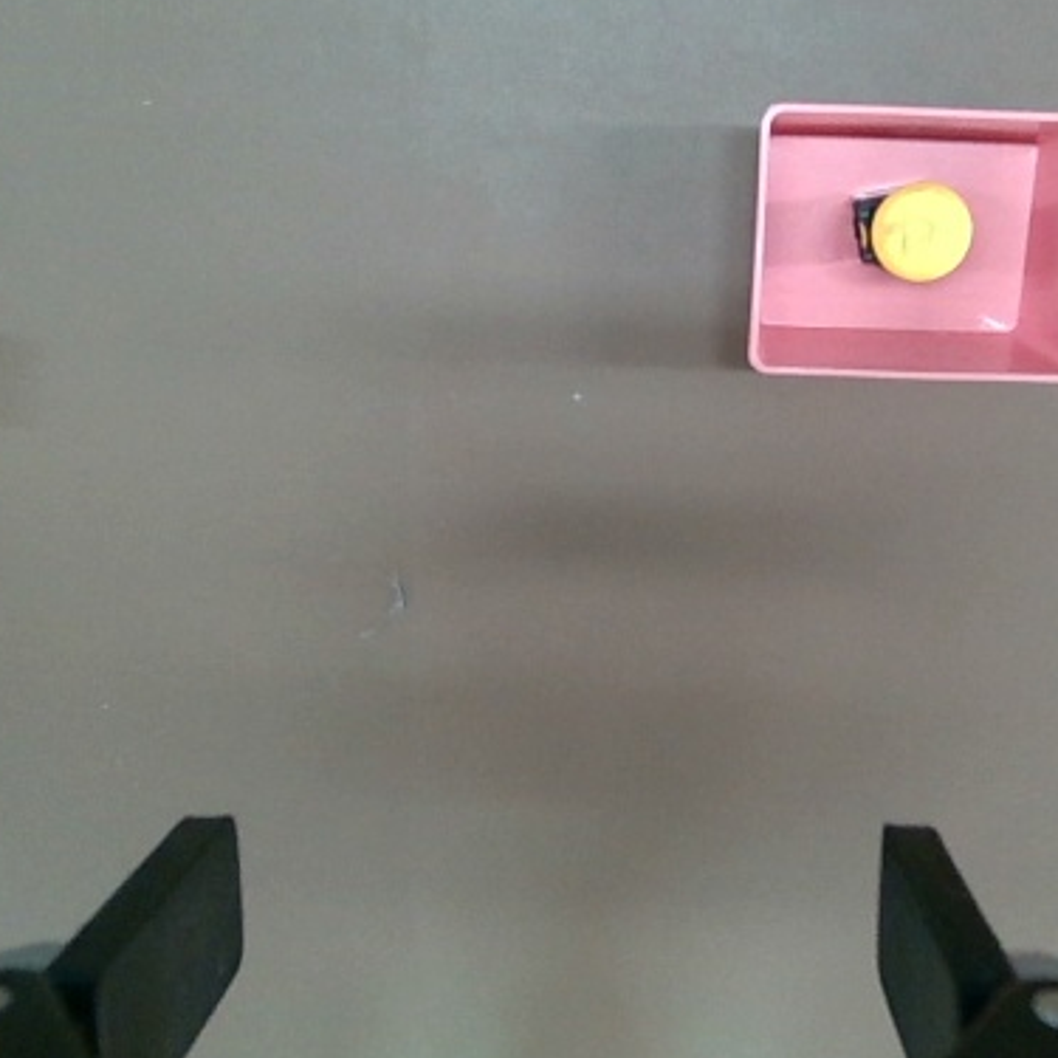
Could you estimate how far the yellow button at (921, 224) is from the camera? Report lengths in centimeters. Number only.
42.8

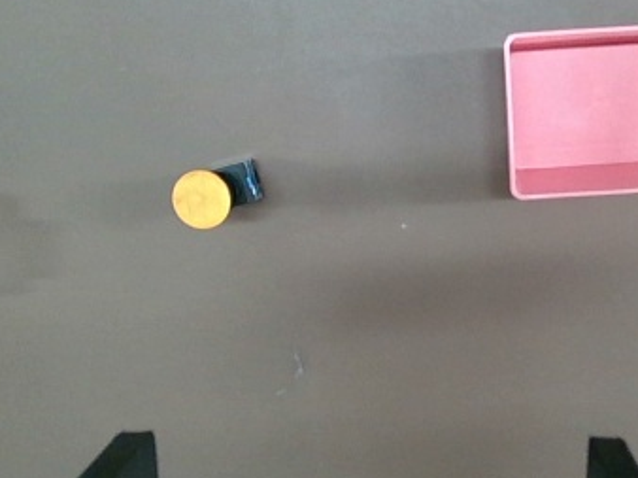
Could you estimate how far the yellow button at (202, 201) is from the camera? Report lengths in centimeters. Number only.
47.6

